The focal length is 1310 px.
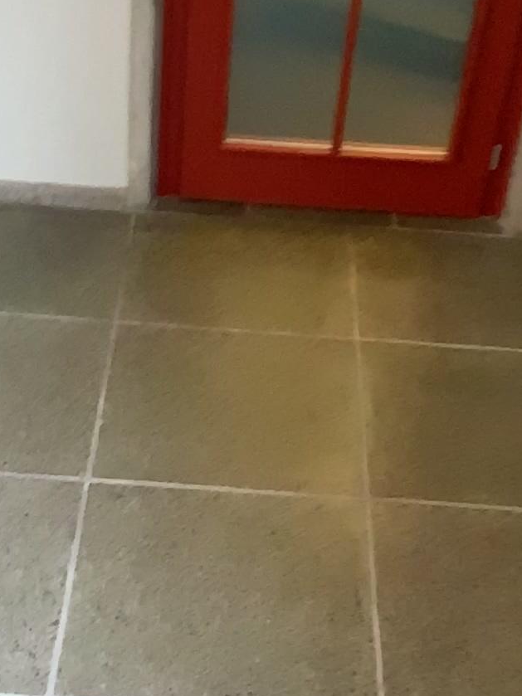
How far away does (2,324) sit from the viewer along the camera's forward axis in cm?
384

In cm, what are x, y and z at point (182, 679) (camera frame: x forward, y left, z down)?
(290, 17, 73)

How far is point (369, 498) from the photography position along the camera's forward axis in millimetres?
3393

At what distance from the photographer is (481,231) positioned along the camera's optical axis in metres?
4.45

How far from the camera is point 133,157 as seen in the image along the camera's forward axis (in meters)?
4.30

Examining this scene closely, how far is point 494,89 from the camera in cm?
419

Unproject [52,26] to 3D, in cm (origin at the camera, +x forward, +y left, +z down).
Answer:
(404, 65, -100)

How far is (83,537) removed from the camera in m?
3.21

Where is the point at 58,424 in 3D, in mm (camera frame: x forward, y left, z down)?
(3518, 544, 206)

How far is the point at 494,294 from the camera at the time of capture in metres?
4.17

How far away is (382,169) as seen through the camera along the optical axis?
14.5 ft

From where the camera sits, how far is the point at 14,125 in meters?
4.26
